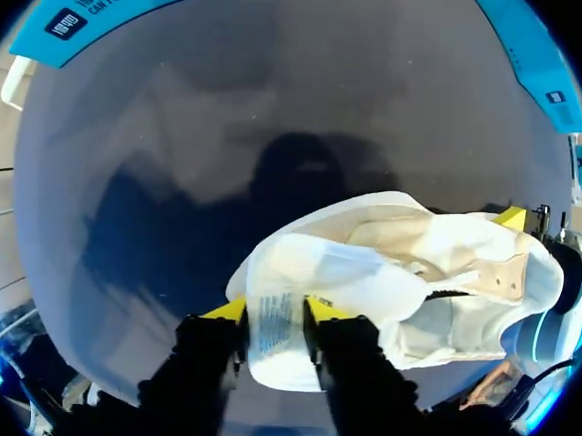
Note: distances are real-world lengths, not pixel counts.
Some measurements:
Input: What distance is there between point (273, 50) and point (329, 79)?
Output: 0.05 m
Input: Quick one: depth of point (248, 82)?
Output: 0.13 m
Input: the depth at point (146, 242)?
Output: 0.15 m
Input: Tell me how far it is between point (146, 242) and point (329, 50).
Output: 0.22 m
Input: Next, the distance between point (248, 82) and point (144, 89).
Output: 0.10 m
